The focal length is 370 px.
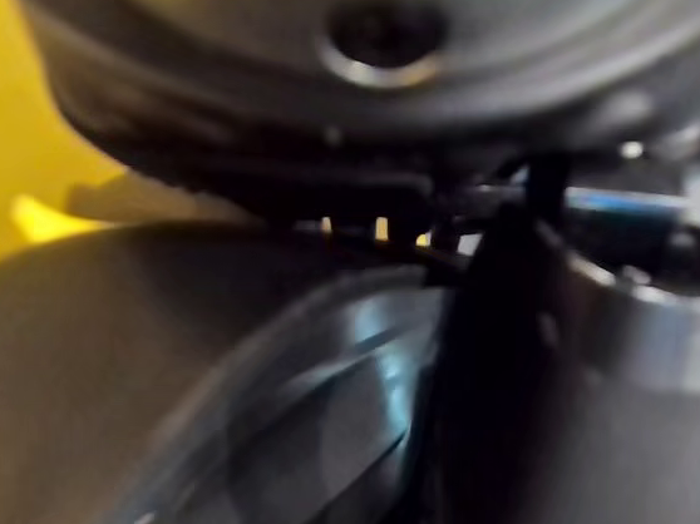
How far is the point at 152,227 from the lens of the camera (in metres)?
0.076

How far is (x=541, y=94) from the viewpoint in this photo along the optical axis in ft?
0.139

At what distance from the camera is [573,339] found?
0.038m

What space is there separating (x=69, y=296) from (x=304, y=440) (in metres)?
0.047

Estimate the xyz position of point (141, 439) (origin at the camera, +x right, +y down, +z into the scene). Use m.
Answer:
(-0.026, 0.023, 0.049)

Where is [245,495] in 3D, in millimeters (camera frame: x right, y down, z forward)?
(-18, 40, 64)

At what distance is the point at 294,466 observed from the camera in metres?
0.068

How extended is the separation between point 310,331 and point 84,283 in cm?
3.9

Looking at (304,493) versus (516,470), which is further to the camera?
(304,493)

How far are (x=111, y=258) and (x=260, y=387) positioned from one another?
0.036 m

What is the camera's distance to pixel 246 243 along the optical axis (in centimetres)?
7.2

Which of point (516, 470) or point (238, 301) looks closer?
point (516, 470)

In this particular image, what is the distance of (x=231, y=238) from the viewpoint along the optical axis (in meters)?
0.074

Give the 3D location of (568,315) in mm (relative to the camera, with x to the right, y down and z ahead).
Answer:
(23, 6, 38)

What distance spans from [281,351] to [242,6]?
4.6 centimetres

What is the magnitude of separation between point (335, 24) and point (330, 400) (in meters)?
0.059

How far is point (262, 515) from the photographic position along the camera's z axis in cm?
6.5

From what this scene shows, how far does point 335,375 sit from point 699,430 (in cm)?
5.1

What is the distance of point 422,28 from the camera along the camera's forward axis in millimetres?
41

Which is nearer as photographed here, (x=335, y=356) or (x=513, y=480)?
(x=513, y=480)

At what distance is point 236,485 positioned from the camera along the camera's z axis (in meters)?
0.063
